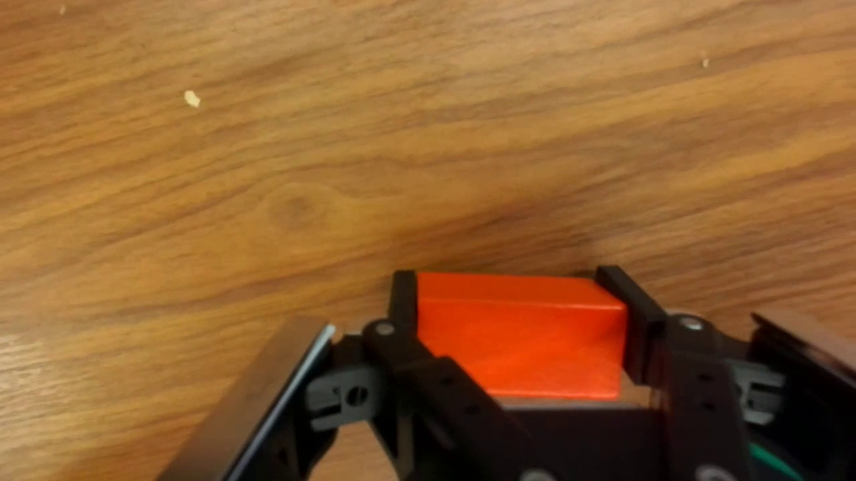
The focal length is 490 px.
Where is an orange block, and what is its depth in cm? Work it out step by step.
Location: (530, 331)
Edge pixels: (518, 396), (522, 277)
Size in the image = √((522 - 518)² + (396 - 277)²) = 119 px
Real size ≈ 3.6 cm
Distance from the camera = focal length × real size / size in the image = 490 × 3.6 / 119 = 14.8 cm
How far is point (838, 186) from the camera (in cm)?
16.5
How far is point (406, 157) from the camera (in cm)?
16.8
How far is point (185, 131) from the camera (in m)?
0.17
